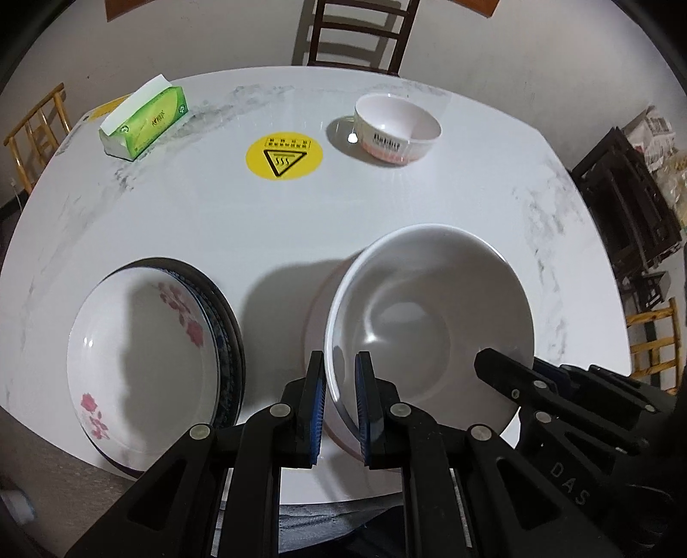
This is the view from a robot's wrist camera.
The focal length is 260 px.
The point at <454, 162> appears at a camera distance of 348 millimeters.
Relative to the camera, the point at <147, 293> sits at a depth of 191 millimeters.
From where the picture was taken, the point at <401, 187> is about 306 millimeters away.
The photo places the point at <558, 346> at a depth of 268 millimeters.
